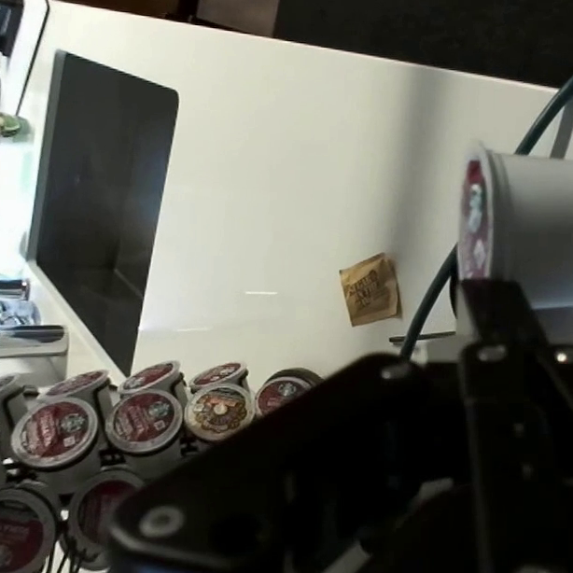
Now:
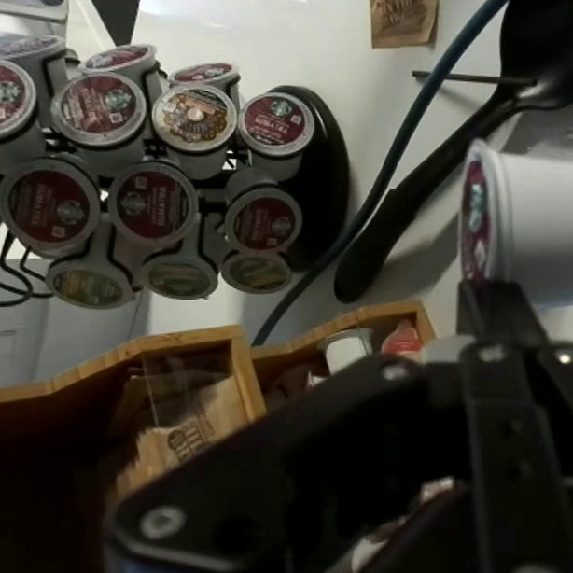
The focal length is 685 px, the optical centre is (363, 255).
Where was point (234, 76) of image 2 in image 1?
[244, 371]
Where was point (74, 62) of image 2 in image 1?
[114, 387]
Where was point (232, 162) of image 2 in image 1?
hidden
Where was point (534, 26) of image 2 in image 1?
hidden
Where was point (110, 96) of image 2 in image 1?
[152, 408]
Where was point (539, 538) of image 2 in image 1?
on the gripper
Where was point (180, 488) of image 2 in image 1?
on the gripper
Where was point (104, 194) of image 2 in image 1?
hidden
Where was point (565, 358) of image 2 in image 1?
on the gripper
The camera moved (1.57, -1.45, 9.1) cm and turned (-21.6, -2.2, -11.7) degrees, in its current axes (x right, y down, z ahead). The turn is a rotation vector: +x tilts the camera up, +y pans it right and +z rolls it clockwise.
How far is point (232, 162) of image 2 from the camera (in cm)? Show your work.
In image 1: hidden, so can't triangulate
Depth by eye: about 46.6 cm
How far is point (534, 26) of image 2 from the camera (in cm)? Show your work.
In image 1: hidden, so can't triangulate
Depth by eye: about 33.5 cm
